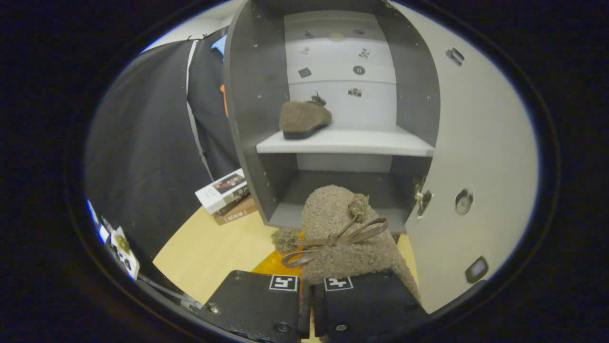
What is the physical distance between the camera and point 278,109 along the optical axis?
0.361 m

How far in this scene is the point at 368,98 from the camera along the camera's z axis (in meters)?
0.384

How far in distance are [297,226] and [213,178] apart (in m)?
0.867

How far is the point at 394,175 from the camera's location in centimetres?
45.6

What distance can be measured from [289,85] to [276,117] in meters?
0.167

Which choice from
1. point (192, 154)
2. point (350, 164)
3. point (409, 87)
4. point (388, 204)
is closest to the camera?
point (409, 87)

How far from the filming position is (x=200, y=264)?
0.299 m

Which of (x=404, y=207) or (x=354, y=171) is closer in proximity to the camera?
(x=404, y=207)

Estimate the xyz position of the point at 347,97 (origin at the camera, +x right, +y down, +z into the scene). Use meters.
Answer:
(0.115, -0.258, 0.397)

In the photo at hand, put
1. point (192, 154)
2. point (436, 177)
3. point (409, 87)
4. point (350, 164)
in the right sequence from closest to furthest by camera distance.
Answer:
point (436, 177)
point (409, 87)
point (350, 164)
point (192, 154)

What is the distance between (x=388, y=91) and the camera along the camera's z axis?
356 millimetres

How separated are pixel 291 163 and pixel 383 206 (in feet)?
1.050

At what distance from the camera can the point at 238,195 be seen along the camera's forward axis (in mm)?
531

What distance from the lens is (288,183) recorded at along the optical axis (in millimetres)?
481

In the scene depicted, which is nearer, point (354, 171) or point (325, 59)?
point (325, 59)

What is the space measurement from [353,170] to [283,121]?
36.1cm

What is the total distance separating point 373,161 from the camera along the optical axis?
0.503 metres

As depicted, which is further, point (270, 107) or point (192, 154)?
point (192, 154)

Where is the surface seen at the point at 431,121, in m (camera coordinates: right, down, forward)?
(0.230, -0.111, 0.199)

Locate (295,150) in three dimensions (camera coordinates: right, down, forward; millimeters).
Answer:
(-23, -44, 258)

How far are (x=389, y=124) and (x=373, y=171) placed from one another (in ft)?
0.662

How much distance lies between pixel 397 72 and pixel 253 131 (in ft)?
1.468

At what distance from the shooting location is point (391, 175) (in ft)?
1.588
